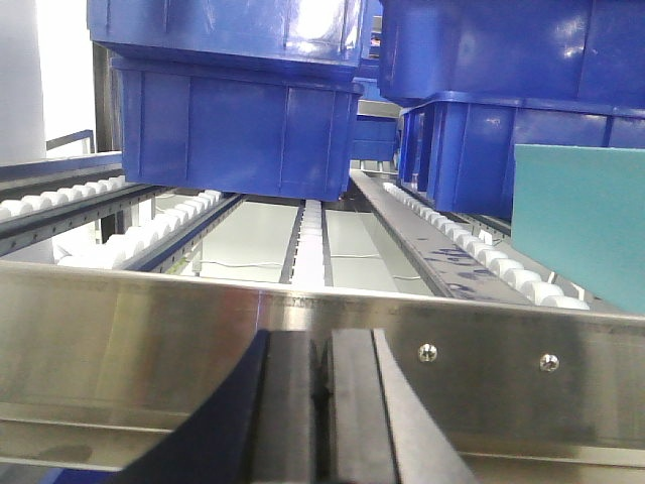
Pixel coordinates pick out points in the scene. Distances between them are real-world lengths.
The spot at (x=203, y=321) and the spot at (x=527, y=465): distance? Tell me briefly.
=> 16.8cm
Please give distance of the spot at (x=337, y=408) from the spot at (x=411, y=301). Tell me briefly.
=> Somewhere around 15.7cm.
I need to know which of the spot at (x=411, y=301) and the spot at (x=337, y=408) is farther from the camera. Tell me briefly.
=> The farther one is the spot at (x=411, y=301).
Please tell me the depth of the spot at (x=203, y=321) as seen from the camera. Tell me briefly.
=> 23.3cm from the camera.
